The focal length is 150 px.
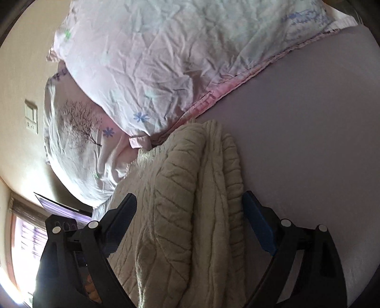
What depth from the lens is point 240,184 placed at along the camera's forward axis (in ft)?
0.397

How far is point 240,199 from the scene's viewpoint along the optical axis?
115mm

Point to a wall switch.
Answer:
[31,116]

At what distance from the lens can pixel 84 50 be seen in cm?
12.1

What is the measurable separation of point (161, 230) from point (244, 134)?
0.400ft

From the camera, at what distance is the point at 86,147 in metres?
0.283

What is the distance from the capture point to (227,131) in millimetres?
168

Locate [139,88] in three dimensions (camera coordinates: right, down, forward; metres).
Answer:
(-0.063, -0.084, 0.165)

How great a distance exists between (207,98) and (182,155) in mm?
119

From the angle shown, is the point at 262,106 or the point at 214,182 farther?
the point at 262,106

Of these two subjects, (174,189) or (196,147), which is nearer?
(174,189)

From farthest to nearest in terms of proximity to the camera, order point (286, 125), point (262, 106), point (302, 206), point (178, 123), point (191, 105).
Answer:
point (178, 123)
point (191, 105)
point (262, 106)
point (286, 125)
point (302, 206)

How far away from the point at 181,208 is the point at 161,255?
0.039 meters

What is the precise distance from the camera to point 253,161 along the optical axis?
0.424 ft

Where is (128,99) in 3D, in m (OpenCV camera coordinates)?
(-0.084, -0.076, 0.181)

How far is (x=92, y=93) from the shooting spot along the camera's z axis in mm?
186

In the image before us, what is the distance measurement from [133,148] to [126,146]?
1.6 centimetres

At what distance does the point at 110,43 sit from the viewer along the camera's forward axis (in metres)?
0.112
